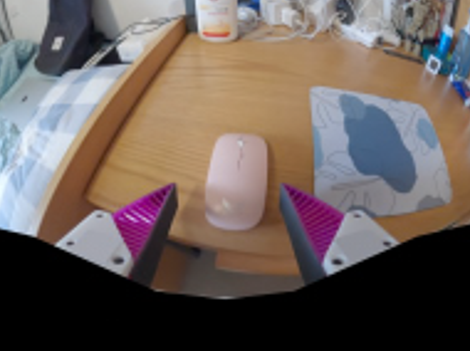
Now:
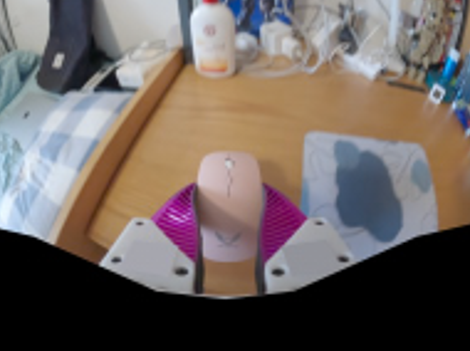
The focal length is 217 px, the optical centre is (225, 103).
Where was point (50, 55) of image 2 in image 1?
[50, 38]
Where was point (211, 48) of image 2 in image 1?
[214, 12]
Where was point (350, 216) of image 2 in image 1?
[364, 164]
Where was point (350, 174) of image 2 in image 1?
[358, 124]
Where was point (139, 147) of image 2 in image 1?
[144, 104]
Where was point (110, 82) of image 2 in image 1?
[110, 59]
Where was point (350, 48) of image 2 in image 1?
[347, 17]
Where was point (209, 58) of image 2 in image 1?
[212, 22]
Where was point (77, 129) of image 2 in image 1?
[78, 98]
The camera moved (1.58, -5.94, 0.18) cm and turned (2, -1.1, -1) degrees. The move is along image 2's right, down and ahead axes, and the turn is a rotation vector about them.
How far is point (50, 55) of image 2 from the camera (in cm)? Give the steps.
Match in image 1: (50, 38)
Lens distortion: too large to triangulate
Estimated depth: about 71.5 cm
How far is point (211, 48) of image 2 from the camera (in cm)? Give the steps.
Match in image 1: (214, 12)
Lens distortion: too large to triangulate
Estimated depth: about 40.2 cm
